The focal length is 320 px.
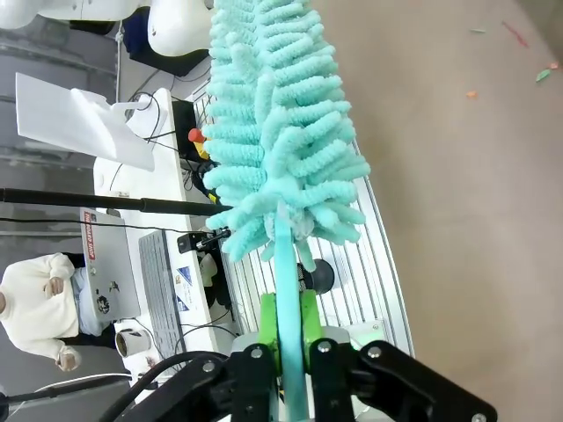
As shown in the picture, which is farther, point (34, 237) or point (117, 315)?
point (34, 237)

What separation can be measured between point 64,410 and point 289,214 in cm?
202.8

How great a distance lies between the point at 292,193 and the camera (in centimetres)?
12.9

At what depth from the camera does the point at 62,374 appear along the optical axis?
4.854 feet

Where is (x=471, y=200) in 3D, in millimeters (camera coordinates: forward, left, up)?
(428, -300, 30)

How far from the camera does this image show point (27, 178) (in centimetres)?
186.7

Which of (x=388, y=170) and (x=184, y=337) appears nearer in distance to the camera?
(x=388, y=170)

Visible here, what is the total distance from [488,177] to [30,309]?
1.692 metres

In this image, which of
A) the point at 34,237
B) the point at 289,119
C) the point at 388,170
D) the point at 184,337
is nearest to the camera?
the point at 289,119

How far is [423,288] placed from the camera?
48.0 centimetres

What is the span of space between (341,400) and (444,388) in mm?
31

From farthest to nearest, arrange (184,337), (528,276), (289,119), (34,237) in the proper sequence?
(34,237) > (184,337) > (528,276) > (289,119)

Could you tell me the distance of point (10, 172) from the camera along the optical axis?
1778 millimetres

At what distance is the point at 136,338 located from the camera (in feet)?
3.009

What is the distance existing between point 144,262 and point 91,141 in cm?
43.1

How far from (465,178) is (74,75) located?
11.144ft

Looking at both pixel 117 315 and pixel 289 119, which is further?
pixel 117 315

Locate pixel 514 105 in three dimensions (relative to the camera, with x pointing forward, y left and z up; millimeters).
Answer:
(370, -363, 176)

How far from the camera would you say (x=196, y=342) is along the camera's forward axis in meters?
0.816

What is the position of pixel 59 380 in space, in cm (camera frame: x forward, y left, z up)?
(145.0, 130.9, -96.5)

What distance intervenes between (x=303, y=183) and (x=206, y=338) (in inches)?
29.91

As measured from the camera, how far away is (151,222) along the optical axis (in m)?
0.950

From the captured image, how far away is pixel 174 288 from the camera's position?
870 millimetres
